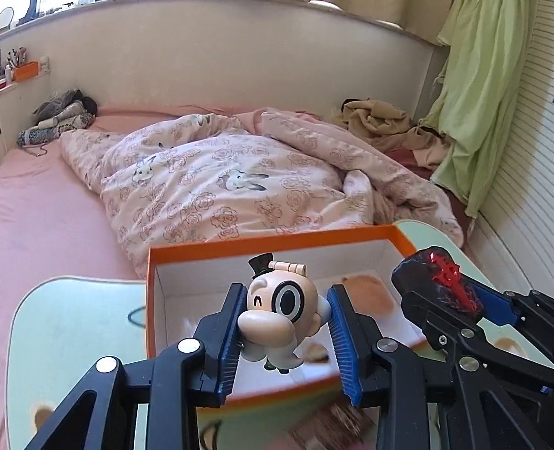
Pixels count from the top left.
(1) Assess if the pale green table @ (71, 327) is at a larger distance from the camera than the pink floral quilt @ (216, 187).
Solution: No.
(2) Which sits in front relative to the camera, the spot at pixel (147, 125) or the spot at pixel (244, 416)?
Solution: The spot at pixel (244, 416).
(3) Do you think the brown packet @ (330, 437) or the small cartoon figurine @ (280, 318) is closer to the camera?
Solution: The small cartoon figurine.
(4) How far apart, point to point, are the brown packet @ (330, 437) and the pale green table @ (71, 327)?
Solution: 9.5 inches.
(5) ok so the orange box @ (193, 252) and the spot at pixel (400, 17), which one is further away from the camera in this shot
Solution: The spot at pixel (400, 17).
